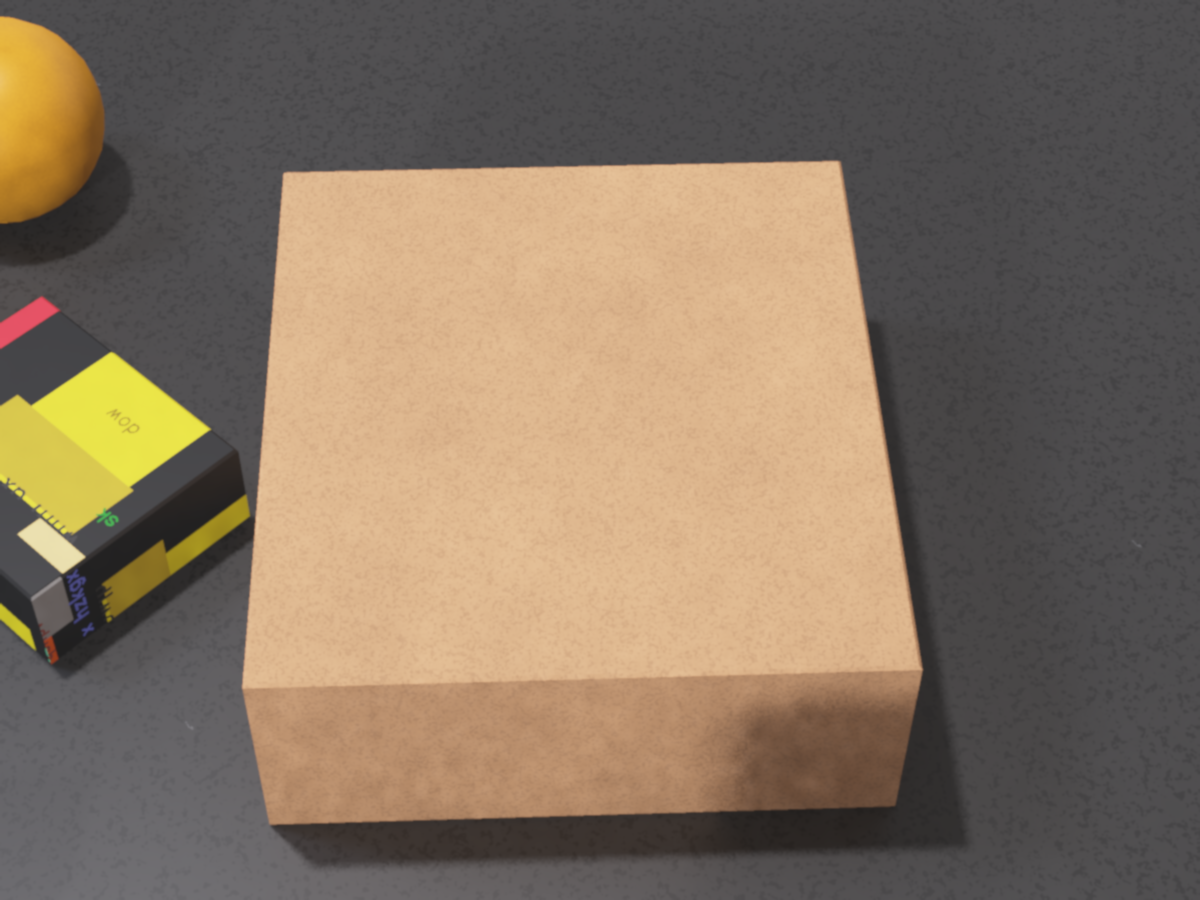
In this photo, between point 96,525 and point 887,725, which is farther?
point 96,525

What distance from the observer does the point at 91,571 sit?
1.865ft

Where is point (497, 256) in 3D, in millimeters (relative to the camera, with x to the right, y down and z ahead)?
(-27, -51, 592)

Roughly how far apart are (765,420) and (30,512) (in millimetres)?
190

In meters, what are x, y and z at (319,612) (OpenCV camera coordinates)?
(-0.065, 0.038, 0.515)

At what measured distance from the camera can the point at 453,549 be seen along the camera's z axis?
52.7 centimetres

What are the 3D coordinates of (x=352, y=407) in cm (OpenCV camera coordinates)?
(-6.2, -1.1, 55.7)

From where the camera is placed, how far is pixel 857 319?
57.8 cm

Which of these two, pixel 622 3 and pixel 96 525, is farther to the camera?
pixel 622 3

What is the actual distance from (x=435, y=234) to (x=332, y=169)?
0.117 m

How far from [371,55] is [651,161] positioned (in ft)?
0.346

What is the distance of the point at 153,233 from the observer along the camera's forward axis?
68.3 centimetres

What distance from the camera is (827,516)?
535mm

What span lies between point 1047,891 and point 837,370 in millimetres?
138

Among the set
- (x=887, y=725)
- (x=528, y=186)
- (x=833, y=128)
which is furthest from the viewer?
(x=833, y=128)

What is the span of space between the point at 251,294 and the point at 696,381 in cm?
16.7

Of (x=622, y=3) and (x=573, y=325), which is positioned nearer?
(x=573, y=325)

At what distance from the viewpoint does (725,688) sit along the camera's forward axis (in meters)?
0.509

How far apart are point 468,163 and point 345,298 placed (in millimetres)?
136

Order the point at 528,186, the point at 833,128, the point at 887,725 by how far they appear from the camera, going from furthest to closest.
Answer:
the point at 833,128 > the point at 528,186 > the point at 887,725

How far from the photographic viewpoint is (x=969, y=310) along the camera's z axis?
66.4 cm

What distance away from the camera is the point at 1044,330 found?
659 millimetres

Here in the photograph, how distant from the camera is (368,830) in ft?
1.792
